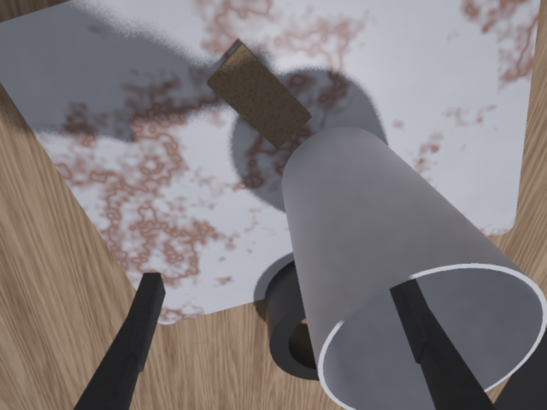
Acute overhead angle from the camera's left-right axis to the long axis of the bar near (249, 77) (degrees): 46 deg
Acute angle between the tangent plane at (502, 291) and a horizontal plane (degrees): 89 deg
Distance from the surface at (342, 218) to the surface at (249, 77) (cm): 10.9 centimeters
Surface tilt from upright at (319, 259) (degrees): 1 deg
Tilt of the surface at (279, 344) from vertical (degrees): 90 deg
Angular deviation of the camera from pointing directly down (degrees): 32 deg
